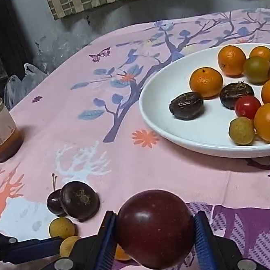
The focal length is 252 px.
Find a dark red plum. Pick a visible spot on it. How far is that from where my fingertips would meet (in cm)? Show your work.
Where the fingertips would meet: pixel (158, 224), depth: about 12.9 cm
Dark red plum: pixel (155, 227), depth: about 10.9 cm
Ahead = object depth - fingertip depth = 10.9 - 12.9 = -2.0 cm
Right of the fingertips: about -0.2 cm
Down from the fingertips: about -0.4 cm
Straight-line distance = sqrt(ahead^2 + right^2 + down^2) = sqrt((-2.0)^2 + (-0.2)^2 + (-0.4)^2) = 2.0 cm
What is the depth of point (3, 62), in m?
1.339
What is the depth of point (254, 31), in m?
0.441
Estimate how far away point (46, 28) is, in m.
1.320
